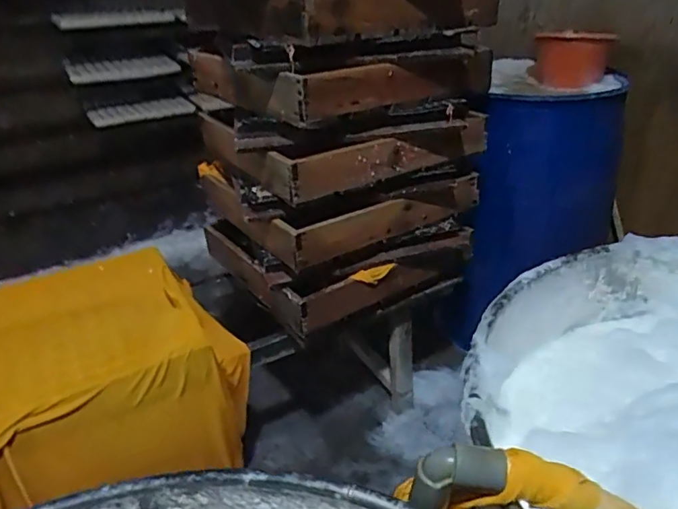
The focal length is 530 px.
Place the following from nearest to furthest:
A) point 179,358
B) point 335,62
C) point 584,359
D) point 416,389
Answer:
point 584,359
point 335,62
point 179,358
point 416,389

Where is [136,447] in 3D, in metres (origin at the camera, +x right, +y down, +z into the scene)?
(-0.407, 0.390, 1.118)

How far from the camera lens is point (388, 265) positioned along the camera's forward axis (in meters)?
1.282

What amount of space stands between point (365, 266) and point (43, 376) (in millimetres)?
757

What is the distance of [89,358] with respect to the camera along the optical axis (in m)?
1.275

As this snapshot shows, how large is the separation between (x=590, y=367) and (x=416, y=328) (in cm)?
119.9

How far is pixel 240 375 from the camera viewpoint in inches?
51.60

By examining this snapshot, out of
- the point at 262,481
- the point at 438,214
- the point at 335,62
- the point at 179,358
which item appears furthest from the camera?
the point at 438,214

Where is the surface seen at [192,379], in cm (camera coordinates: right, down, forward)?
(-30.9, 26.4, 116.1)

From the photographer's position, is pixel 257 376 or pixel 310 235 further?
pixel 257 376

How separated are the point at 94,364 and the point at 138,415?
20.2 centimetres

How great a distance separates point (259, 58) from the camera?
1055 mm

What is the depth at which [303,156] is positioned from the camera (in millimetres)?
1091

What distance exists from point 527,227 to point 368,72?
2.820 ft

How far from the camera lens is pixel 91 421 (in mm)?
1075

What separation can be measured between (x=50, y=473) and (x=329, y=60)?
3.071 ft

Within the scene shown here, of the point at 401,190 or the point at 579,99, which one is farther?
the point at 579,99

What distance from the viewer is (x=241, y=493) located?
0.540 m

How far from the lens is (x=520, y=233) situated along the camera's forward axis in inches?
66.04

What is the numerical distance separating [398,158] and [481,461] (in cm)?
82.0

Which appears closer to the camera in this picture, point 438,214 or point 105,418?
point 105,418

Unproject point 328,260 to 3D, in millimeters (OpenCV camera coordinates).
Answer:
(-23, 14, 1222)

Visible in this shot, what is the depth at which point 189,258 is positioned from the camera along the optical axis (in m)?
2.762
